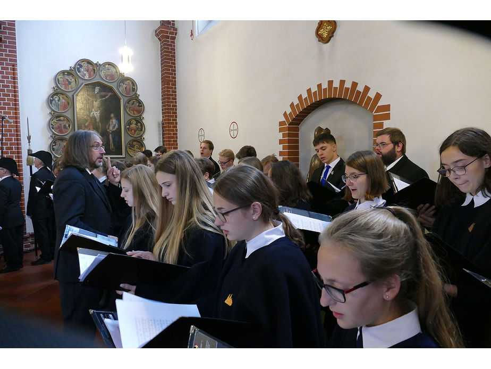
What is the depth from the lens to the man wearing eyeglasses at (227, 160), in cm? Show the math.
Opposite edges: (224, 148), (224, 170)
Actual size parallel to the image plane: about 32.0 cm
Size in pixels = 170 - 148 = 22 px
Focal length: about 390 px
Distance from the camera = focal length * actual size / size in pixels = 390 * 32.0 / 22 = 567.3 cm
